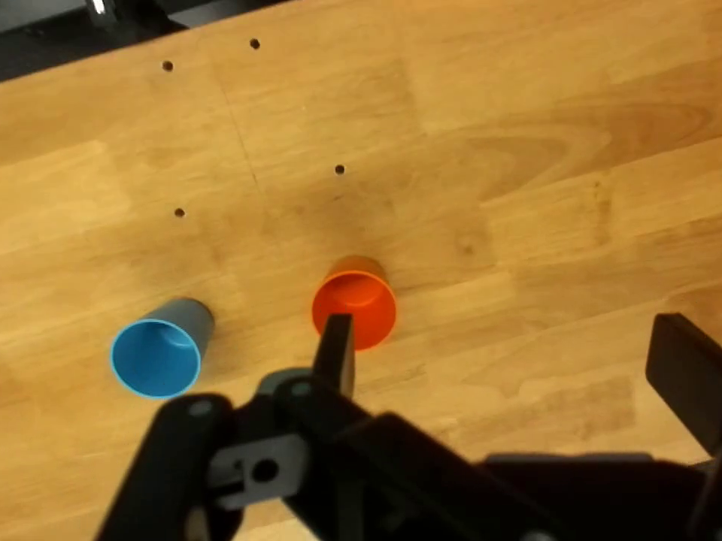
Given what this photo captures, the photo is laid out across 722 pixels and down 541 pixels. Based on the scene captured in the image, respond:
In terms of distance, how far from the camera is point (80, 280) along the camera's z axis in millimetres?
577

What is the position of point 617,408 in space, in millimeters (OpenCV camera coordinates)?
(289, 156, 602)

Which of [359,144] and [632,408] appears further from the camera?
[632,408]

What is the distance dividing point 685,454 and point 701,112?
38.7cm

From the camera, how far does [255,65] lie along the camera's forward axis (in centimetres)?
51.0

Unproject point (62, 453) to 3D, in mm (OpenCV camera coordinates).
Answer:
(-328, 203, 639)

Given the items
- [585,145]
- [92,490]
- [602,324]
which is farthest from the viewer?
[92,490]

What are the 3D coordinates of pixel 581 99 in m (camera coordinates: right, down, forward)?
(0.208, -0.161, 0.506)

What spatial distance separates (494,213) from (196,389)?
14.41 inches

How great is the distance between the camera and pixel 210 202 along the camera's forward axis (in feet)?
1.800

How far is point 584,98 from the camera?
0.505m

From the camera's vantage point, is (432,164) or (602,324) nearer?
(432,164)

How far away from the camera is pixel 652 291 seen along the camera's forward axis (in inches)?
21.99

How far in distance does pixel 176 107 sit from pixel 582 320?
17.93 inches

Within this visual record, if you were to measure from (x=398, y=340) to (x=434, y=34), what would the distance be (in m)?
0.302

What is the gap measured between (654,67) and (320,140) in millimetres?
319

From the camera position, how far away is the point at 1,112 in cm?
53.3

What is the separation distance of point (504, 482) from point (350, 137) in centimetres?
47.4

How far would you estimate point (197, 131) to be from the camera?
0.530m

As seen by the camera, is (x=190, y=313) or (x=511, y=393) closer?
(x=190, y=313)

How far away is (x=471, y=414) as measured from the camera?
609mm

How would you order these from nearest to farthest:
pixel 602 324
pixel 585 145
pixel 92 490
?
1. pixel 585 145
2. pixel 602 324
3. pixel 92 490

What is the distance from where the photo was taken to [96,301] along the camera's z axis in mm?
583
